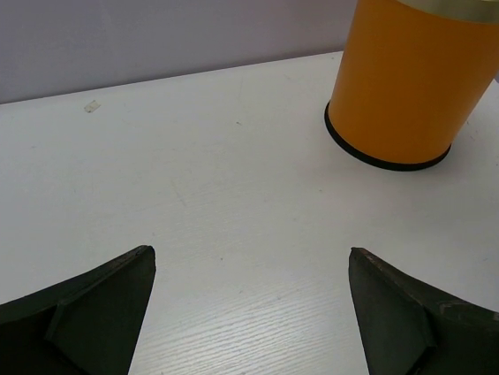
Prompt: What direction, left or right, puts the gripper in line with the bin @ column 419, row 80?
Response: right

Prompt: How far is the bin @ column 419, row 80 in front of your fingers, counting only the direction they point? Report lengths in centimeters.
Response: 34.0 cm

